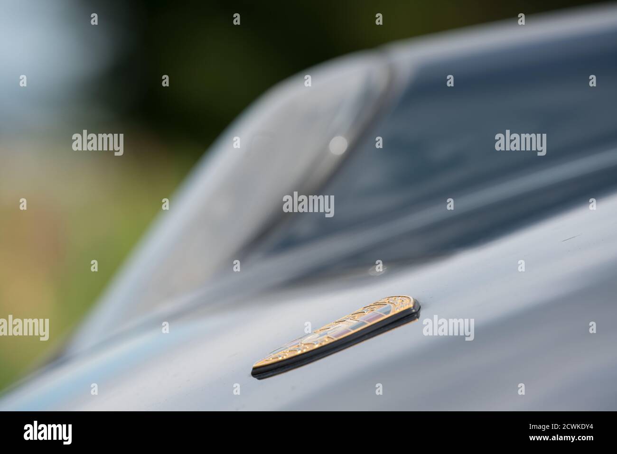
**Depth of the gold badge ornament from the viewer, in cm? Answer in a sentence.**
The distance between the lens and the gold badge ornament is 29 centimetres.

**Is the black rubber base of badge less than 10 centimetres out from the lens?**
no

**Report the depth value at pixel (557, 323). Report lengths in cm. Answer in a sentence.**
Pixel (557, 323) has a depth from the camera of 27 centimetres.

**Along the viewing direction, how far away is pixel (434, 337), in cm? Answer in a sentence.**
In camera coordinates, pixel (434, 337) has a depth of 28 centimetres.

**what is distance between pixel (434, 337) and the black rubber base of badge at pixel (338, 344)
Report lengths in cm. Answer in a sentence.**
The distance of pixel (434, 337) from the black rubber base of badge at pixel (338, 344) is about 3 centimetres.

